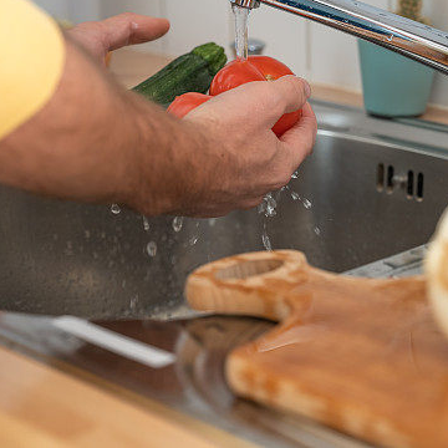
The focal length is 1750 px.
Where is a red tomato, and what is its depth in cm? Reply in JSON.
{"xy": [254, 75], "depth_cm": 136.9}
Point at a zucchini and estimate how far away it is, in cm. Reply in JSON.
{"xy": [184, 75], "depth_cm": 150.4}
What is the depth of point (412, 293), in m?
1.112
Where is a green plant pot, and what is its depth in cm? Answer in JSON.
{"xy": [392, 82], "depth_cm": 152.9}
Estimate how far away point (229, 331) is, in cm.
111.6
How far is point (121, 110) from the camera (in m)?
1.068
